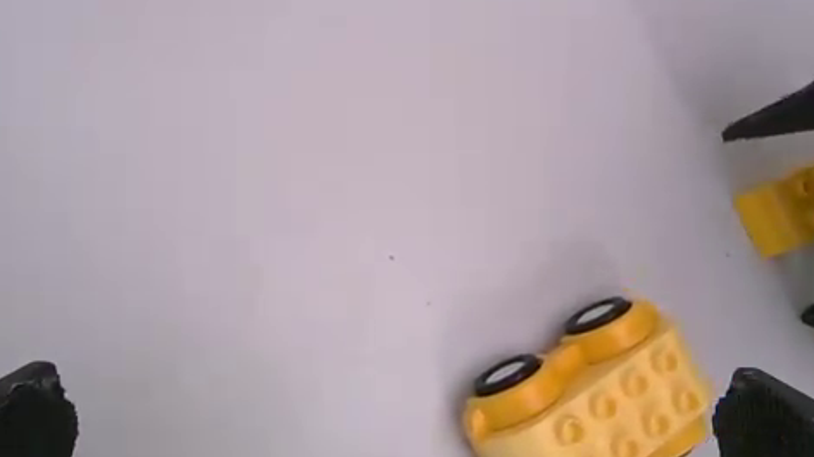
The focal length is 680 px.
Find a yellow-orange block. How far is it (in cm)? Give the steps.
Location: (790, 212)
Opposite edges: (780, 180), (810, 240)
Size in pixels = sqrt((810 - 780)^2 + (240 - 180)^2) = 67 px
Physical size: about 3.1 cm
Depth = focal length * physical size / size in pixels = 680 * 3.1 / 67 = 31.5 cm
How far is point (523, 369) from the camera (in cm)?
25.4
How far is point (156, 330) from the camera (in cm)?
23.5
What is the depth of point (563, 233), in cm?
29.6
